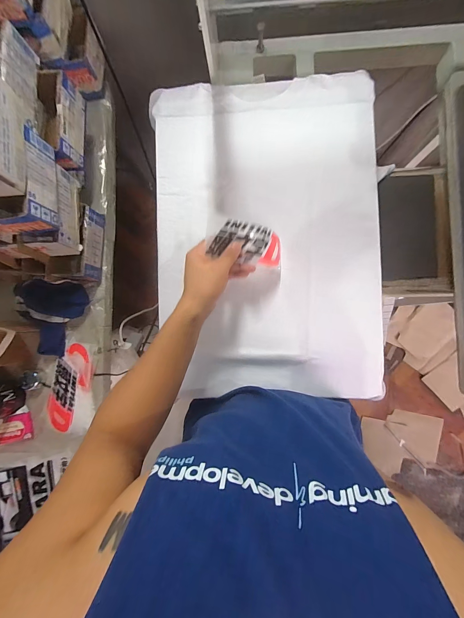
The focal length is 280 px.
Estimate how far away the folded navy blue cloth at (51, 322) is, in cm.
63.6
